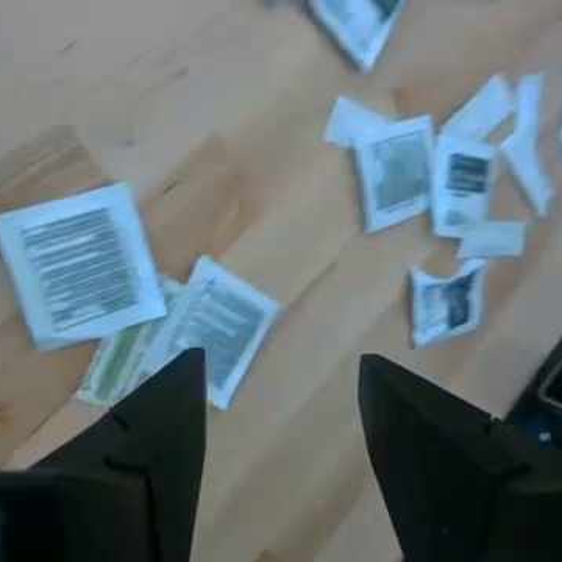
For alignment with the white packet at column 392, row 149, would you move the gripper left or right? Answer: right
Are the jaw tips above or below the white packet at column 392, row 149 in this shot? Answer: below
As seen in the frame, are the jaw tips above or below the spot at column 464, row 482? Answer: above
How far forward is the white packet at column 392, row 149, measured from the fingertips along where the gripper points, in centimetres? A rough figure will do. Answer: 18
